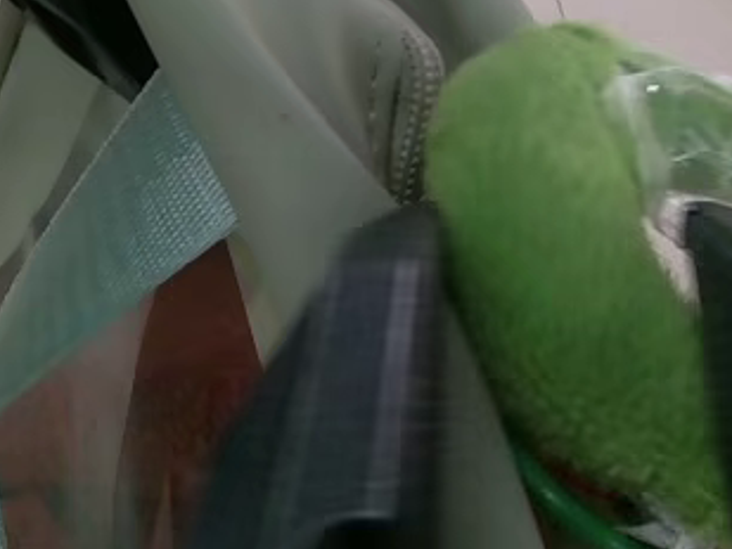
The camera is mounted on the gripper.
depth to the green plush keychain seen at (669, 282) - 0.090 meters
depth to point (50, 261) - 0.121 meters
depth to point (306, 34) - 0.108 meters
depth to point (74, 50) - 0.131 meters
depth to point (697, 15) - 0.438 meters
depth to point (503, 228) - 0.094 meters
